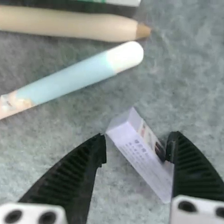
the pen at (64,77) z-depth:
9.9 centimetres
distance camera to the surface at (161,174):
11.5 centimetres
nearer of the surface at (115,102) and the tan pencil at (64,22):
The tan pencil at (64,22)
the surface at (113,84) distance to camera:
10.8 centimetres
